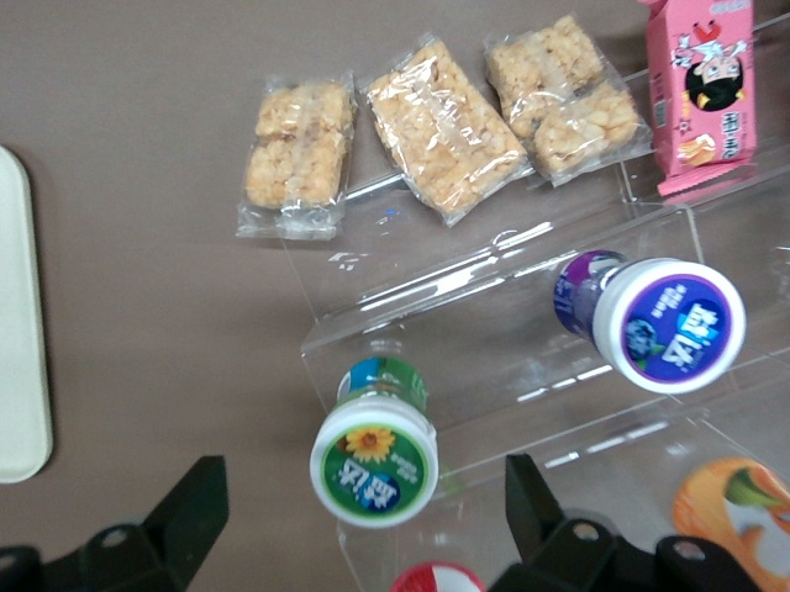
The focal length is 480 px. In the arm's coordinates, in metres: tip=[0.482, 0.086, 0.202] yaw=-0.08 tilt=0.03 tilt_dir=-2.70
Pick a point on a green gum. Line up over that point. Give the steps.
Green gum: pixel (374, 459)
Where the gripper would land: (381, 406)
Error right in the image ≈ -0.003 m
Error up in the image ≈ -0.021 m
Image right, in the arm's axes = (cos(yaw), sin(yaw)) = (cos(-0.08), sin(-0.08)) = (0.997, -0.080)
Image up, in the arm's axes = (-sin(yaw), cos(yaw)) = (0.080, 0.997)
Move = error right × image right + error up × image up = -0.003 × (0.997, -0.080) + (-0.021) × (0.080, 0.997) = (-0.005, -0.021) m
Target = tip + move = (0.482, 0.086) + (-0.005, -0.021) = (0.477, 0.065) m
Length of the move = √((-0.005)² + (-0.021)²) = 0.022 m
Already lined up (within 0.02 m)? 0.022 ≥ 0.02, so no
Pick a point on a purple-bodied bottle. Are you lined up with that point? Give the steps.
Purple-bodied bottle: pixel (654, 320)
Where the gripper would land: (381, 406)
Error right in the image ≈ 0.110 m
Error up in the image ≈ 0.036 m
Image right, in the arm's axes = (cos(yaw), sin(yaw)) = (cos(-0.08), sin(-0.08)) = (0.997, -0.080)
Image up, in the arm's axes = (-sin(yaw), cos(yaw)) = (0.080, 0.997)
Move = error right × image right + error up × image up = 0.110 × (0.997, -0.080) + 0.036 × (0.080, 0.997) = (0.113, 0.027) m
Target = tip + move = (0.482, 0.086) + (0.113, 0.027) = (0.595, 0.113) m
Length of the move = √(0.113² + 0.027²) = 0.116 m
Lined up (within 0.02 m)? 0.116 ≥ 0.02, so no
